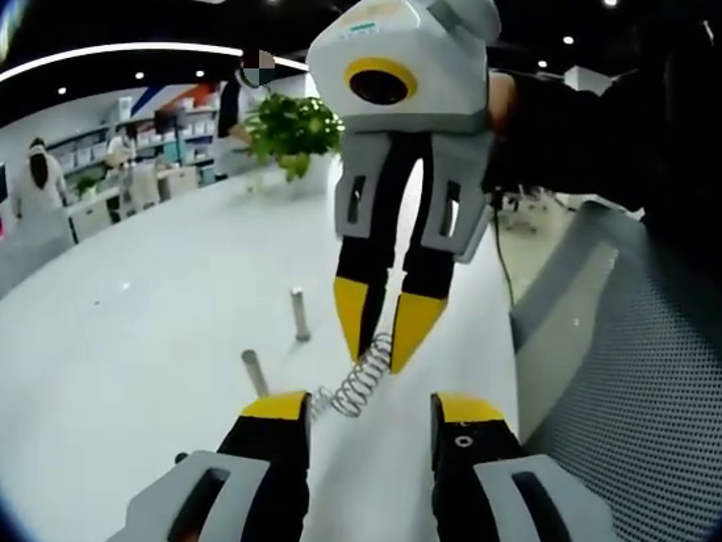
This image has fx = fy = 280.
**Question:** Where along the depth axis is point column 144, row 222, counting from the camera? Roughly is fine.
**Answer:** 69 cm

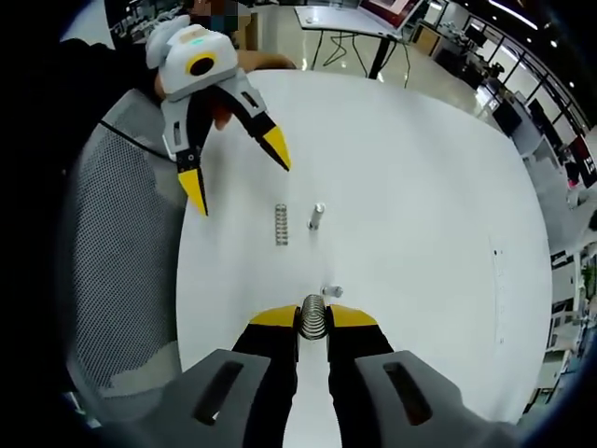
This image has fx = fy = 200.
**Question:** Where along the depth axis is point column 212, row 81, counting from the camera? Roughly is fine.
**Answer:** 14 cm

